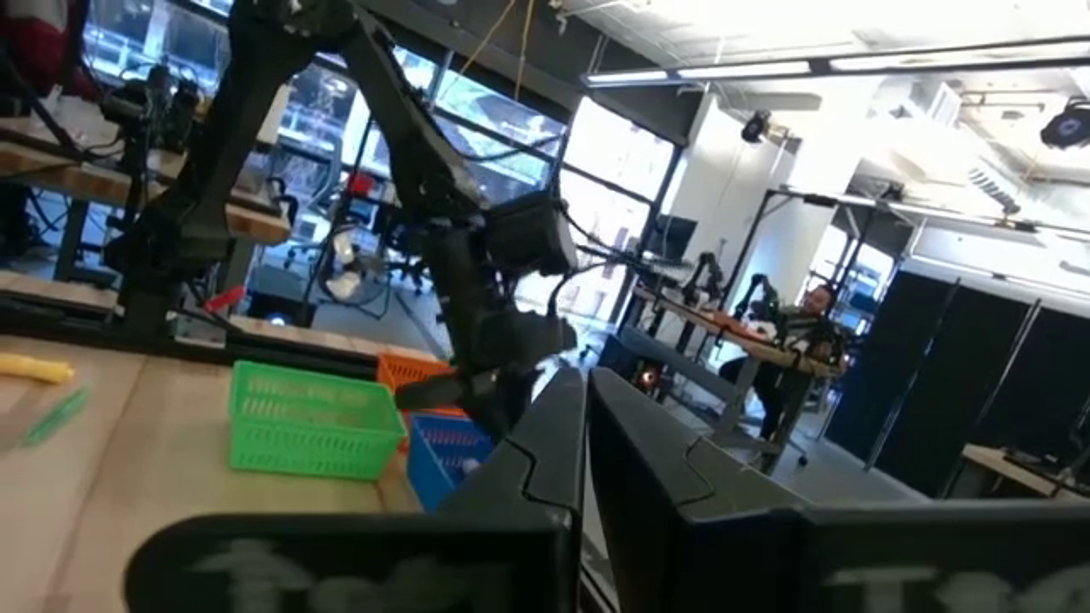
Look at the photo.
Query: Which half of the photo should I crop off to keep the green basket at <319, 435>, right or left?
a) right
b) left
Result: a
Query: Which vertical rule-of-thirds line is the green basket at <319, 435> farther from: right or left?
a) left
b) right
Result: b
